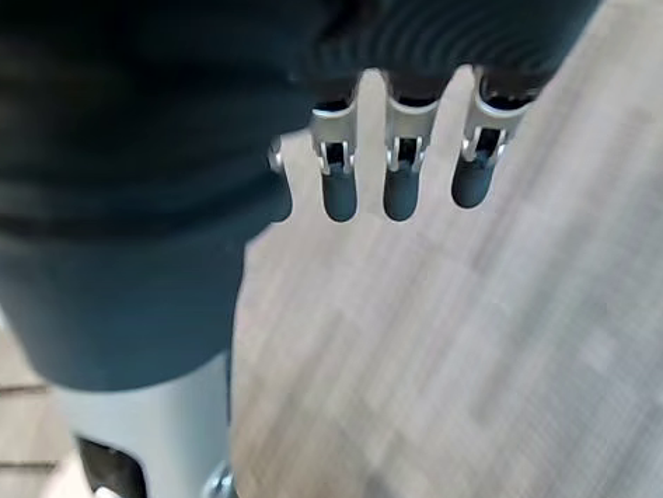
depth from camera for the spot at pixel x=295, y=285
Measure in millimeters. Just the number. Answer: 880
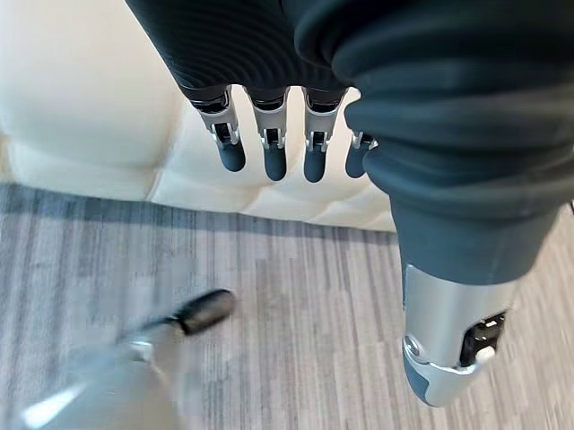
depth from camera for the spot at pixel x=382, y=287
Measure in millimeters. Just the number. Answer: 943
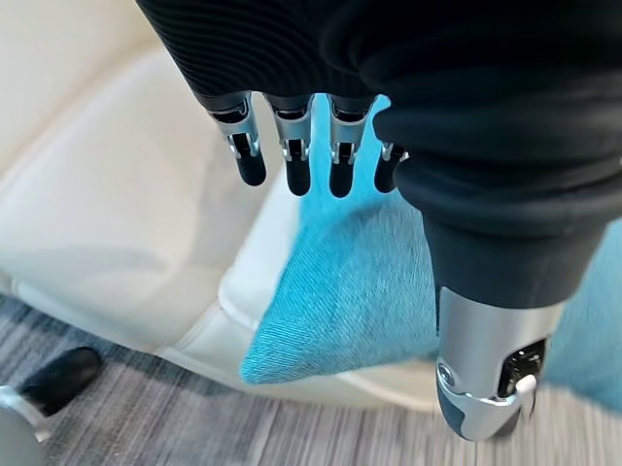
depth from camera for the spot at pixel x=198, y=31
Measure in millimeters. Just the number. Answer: 75
